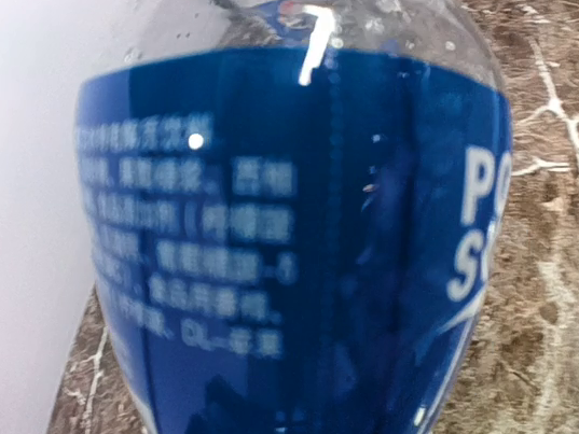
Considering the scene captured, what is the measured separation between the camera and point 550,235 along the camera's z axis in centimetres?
23.0

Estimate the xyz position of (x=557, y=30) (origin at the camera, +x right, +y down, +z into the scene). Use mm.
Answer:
(297, -200, 295)

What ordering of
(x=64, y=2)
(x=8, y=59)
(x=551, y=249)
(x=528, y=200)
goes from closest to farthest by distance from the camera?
(x=551, y=249) → (x=528, y=200) → (x=8, y=59) → (x=64, y=2)

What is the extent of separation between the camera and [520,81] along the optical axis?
0.983ft

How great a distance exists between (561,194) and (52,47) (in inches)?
27.13

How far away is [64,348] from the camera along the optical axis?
0.49m

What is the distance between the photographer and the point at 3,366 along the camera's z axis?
0.41m

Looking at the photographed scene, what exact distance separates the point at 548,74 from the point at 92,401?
0.65 metres

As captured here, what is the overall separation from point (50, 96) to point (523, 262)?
0.64 meters

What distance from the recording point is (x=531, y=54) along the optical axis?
304mm

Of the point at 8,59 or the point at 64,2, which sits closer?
the point at 8,59

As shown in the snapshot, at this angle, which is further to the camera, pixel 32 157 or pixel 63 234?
pixel 63 234

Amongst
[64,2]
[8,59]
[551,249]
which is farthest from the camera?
[64,2]

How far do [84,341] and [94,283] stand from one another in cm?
11.2

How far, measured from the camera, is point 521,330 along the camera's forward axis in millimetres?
215

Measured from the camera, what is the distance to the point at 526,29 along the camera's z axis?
0.32m

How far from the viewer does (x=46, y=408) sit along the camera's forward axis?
454mm

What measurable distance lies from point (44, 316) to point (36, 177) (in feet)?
0.70

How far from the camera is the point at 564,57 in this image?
280mm

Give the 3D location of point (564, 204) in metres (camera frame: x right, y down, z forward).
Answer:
(0.213, -0.008, 0.233)

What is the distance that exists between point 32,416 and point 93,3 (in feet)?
2.33

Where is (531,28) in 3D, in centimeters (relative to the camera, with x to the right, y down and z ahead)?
(27.4, -20.8, 31.7)

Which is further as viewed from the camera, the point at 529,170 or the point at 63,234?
the point at 63,234
